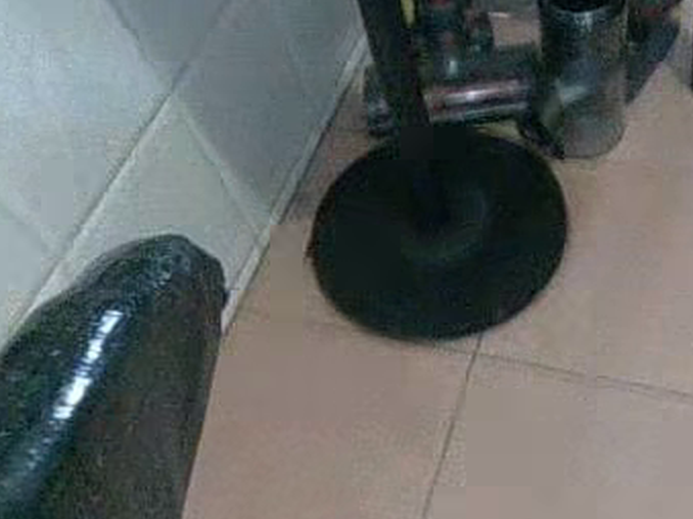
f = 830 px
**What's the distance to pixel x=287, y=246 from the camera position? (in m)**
0.980 m

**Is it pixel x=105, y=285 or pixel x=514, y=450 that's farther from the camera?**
Pixel x=514, y=450

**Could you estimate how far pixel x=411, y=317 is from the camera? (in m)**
0.855 m

